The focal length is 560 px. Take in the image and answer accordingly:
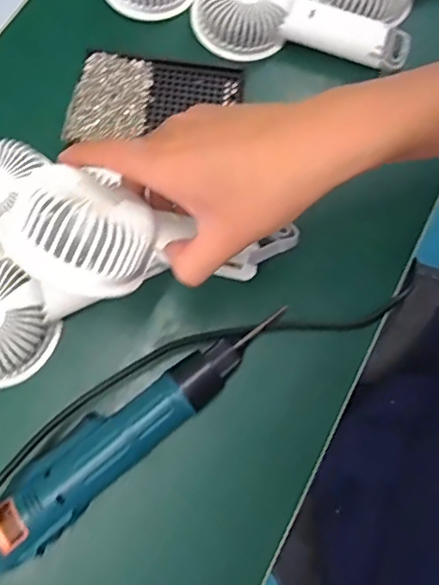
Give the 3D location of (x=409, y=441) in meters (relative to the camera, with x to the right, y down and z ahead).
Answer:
(0.137, 0.101, 0.456)

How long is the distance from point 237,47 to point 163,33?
0.074 m

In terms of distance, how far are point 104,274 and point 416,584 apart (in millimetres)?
269

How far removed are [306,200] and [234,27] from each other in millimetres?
234

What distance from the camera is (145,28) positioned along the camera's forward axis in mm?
471

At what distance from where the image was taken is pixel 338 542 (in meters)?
0.499

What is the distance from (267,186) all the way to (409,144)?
0.256ft

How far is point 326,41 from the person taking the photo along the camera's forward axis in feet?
1.451

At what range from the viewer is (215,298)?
0.442 meters

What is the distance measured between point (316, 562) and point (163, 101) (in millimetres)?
404

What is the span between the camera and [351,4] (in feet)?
1.465

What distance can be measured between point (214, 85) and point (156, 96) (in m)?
0.051

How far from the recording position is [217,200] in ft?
0.955

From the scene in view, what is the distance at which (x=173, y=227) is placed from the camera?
34.8 cm

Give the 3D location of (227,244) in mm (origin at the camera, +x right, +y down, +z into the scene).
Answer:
(3, -29, 303)

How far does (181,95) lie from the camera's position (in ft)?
1.445

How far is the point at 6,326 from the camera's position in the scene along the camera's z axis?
0.381 metres

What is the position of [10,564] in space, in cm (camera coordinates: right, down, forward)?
(-12.7, 15.5, 36.7)
